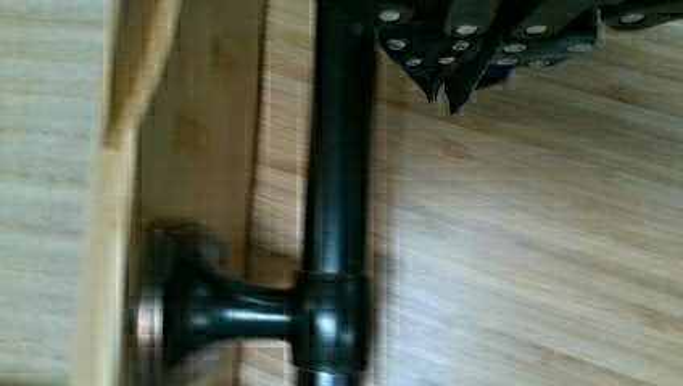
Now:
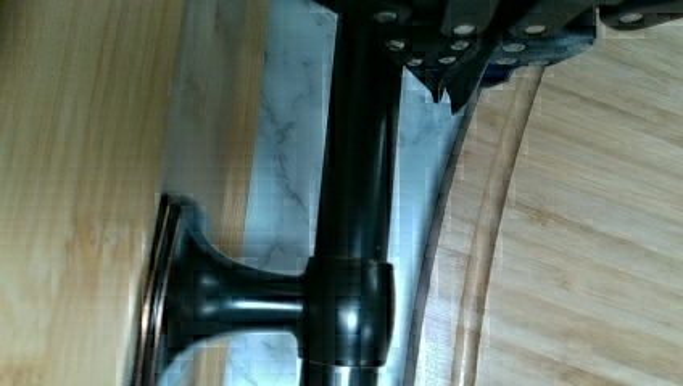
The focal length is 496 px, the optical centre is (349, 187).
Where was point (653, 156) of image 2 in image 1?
hidden
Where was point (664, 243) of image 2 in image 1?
hidden
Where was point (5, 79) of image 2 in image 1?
out of view
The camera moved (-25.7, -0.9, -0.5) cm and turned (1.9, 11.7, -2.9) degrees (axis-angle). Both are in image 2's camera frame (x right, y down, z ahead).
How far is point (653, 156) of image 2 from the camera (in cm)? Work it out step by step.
In image 1: hidden, so can't triangulate
Depth by eye ≈ 21.4 cm
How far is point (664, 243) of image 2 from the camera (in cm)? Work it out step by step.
In image 1: hidden, so can't triangulate
Depth by eye ≈ 20.8 cm
